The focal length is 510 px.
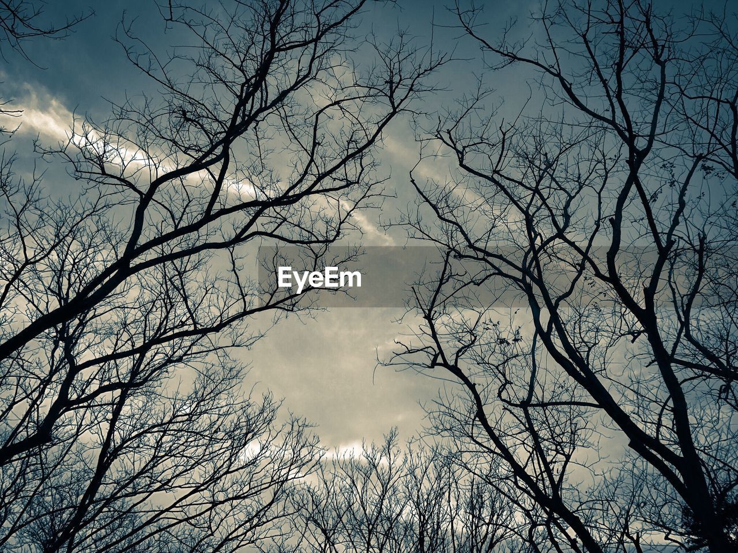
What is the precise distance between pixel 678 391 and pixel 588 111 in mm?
4480

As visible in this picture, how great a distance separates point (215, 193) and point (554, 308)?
18.6 ft

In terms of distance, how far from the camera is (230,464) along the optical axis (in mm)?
8812

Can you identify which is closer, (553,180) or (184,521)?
(184,521)

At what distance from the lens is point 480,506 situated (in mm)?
8758

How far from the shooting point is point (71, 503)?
8055 millimetres

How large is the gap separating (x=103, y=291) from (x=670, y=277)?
8770 millimetres

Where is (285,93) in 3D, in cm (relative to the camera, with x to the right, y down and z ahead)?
(-109, -239, 666)

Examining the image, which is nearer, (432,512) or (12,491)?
(12,491)

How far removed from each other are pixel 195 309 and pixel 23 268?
8.18 feet

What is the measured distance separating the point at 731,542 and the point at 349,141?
7663 mm

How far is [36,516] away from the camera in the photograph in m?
7.24

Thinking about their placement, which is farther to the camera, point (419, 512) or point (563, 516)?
point (419, 512)

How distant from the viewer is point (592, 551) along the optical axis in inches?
275

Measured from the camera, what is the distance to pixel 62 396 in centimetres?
727

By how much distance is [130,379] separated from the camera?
8.15m

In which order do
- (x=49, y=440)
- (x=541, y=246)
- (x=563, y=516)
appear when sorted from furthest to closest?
1. (x=541, y=246)
2. (x=563, y=516)
3. (x=49, y=440)

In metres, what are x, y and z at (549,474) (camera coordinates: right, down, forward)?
(2.95, 3.24, 8.35)

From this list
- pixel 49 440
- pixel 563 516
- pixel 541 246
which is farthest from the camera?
pixel 541 246

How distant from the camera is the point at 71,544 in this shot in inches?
281

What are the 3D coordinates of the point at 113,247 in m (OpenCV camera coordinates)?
(-4.21, -0.48, 8.40)

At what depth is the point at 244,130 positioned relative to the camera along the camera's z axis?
20.6ft

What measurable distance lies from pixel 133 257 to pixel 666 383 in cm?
730
